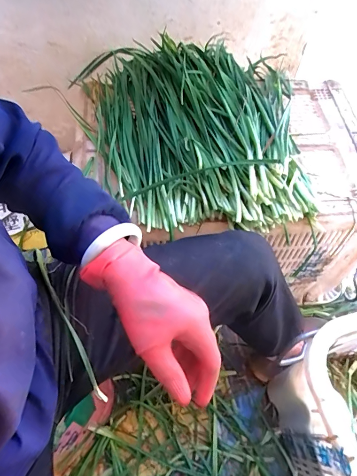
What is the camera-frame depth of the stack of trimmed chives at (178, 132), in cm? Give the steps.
Edges: (77, 120), (290, 120)
Real span parallel to the image plane ≈ 35.5 cm
Apparent span = 290 − 77 = 213 px
Focal length ≈ 340 px
Depth = focal length × real span ÷ apparent span = 340 × 35.5 ÷ 213 = 56.7 cm
